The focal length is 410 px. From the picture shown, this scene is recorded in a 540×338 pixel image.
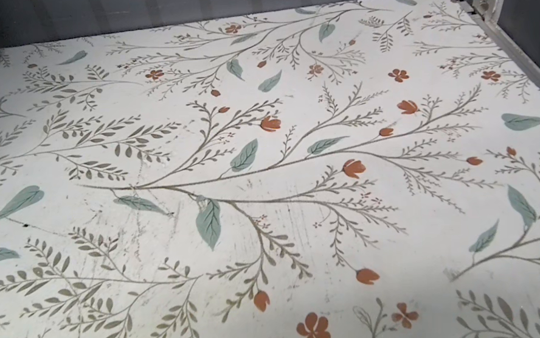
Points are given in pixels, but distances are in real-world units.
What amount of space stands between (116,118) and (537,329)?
1.007 feet

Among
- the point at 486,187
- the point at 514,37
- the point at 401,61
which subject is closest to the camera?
the point at 486,187

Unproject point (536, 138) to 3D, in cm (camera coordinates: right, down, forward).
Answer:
(18.5, -2.0, 26.8)

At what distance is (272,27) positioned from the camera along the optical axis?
405 millimetres

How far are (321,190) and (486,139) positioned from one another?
0.12 metres

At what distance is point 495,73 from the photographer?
319 millimetres

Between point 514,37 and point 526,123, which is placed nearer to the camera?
point 526,123

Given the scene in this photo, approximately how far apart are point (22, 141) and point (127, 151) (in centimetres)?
8.6

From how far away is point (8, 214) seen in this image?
0.28 m

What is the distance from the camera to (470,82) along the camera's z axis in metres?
0.32

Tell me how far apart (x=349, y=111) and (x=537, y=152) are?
132 mm

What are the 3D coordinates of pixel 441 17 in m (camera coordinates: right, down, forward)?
(0.171, -0.141, 0.385)

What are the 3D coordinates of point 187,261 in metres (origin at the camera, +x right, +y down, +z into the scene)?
(-0.046, 0.048, 0.240)

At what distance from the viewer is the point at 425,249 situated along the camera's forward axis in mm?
225

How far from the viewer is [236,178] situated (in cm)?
27.7

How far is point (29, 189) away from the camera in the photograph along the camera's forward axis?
292 millimetres

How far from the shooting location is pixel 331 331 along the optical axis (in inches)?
8.00

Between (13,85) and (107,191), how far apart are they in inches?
6.90

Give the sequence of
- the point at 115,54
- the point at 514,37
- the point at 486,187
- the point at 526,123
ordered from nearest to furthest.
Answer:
the point at 486,187, the point at 526,123, the point at 115,54, the point at 514,37

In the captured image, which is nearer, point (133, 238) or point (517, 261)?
point (517, 261)

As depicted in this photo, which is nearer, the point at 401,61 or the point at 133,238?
the point at 133,238

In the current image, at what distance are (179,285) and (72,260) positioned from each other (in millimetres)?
69

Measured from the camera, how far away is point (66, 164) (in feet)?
1.00
